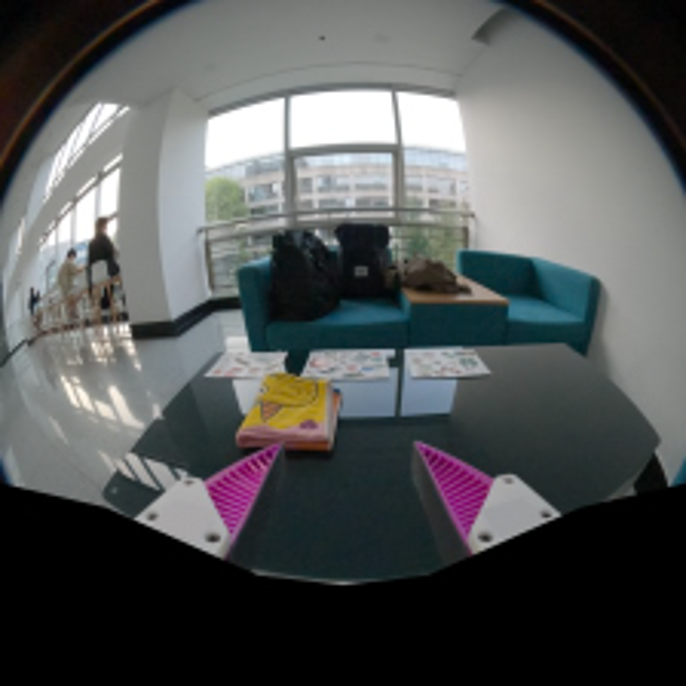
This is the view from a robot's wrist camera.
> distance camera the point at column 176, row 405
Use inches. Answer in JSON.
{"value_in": 20.6}
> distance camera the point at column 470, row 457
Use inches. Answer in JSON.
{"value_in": 14.6}
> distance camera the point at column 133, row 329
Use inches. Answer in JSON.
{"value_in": 96.9}
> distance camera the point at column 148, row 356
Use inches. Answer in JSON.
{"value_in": 79.2}
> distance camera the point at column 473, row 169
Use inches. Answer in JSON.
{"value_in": 86.3}
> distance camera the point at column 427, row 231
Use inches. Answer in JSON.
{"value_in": 105.8}
